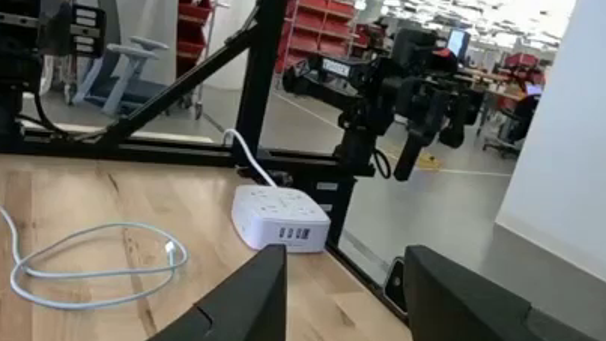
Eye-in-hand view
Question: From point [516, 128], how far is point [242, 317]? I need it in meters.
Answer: 4.87 m

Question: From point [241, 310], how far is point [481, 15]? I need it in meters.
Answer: 5.11 m

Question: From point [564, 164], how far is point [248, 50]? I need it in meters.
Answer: 2.90 m

